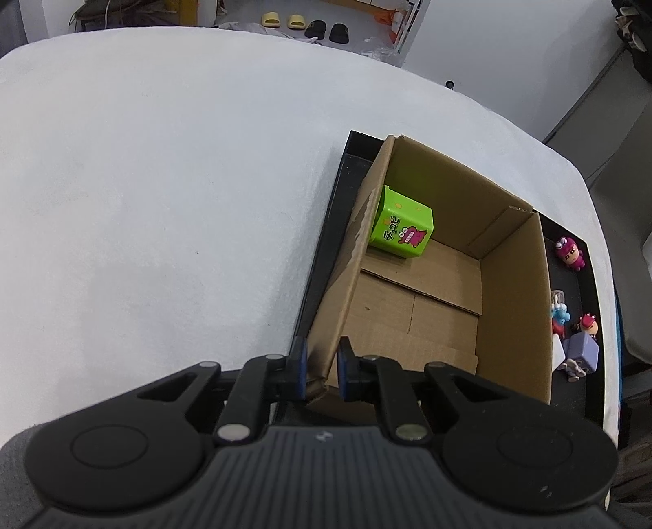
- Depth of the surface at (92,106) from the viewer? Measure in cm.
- In camera coordinates, the surface at (92,106) has a depth of 29.3 cm.
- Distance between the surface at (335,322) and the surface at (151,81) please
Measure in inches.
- The surface at (151,81) lies at a distance from the surface at (335,322) of about 17.5 in.
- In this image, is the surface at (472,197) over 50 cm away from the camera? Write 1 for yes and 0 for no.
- 0
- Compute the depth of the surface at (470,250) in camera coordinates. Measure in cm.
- The range from the camera to the surface at (470,250) is 27.3 cm.
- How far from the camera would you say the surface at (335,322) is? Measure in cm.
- The z-distance from the camera to the surface at (335,322) is 14.0 cm.
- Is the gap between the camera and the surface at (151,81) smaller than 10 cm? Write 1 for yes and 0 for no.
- 0
